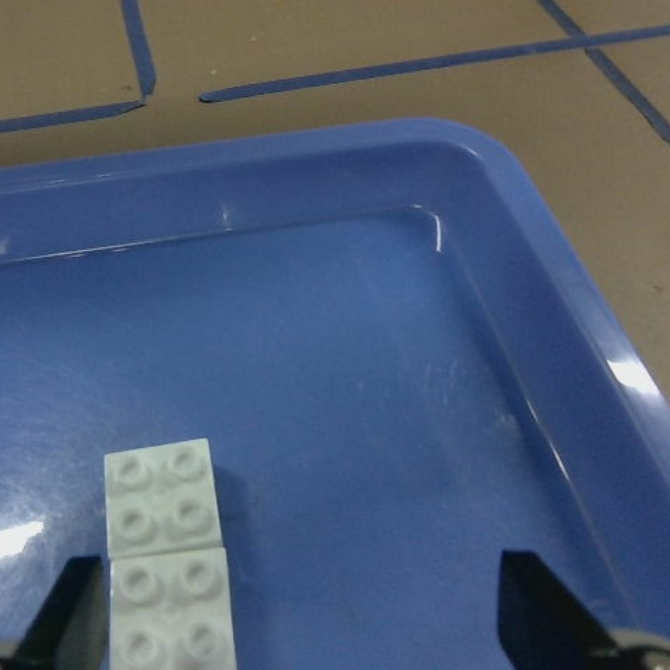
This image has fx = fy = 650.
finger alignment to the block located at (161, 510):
1.5 in left, then 0.2 in up
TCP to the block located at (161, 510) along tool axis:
1.1 in
